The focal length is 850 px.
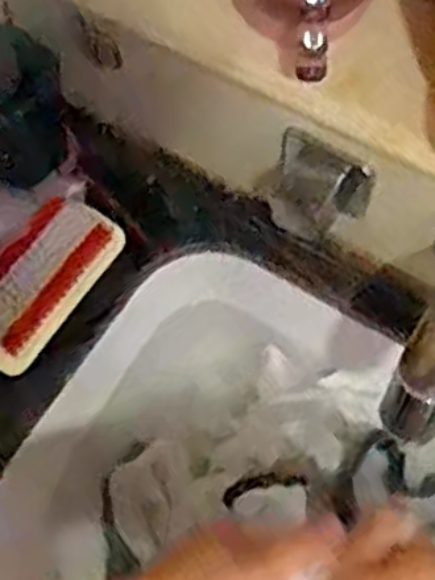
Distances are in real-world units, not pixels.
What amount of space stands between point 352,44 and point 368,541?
25.1 cm

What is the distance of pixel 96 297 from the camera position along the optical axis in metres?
0.621

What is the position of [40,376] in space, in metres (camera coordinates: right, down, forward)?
(-0.124, 0.059, 0.605)

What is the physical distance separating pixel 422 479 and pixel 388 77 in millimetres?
334

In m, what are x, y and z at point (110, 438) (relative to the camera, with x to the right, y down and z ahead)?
(-0.081, 0.109, 0.656)

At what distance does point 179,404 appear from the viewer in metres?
0.673

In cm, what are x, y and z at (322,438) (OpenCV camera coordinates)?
(7.6, 10.5, 63.6)

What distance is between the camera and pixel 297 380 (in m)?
0.663

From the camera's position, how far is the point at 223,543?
1.332 ft

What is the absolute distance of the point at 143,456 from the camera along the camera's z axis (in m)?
0.640

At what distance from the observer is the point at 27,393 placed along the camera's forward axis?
602 mm

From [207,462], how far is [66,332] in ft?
0.459

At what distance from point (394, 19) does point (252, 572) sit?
0.932 feet

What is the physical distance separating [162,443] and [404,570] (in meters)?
0.259

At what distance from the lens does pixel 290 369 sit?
2.175 ft

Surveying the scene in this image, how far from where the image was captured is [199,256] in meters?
0.641

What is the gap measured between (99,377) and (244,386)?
4.44 inches

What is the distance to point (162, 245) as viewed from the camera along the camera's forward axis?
0.635 metres
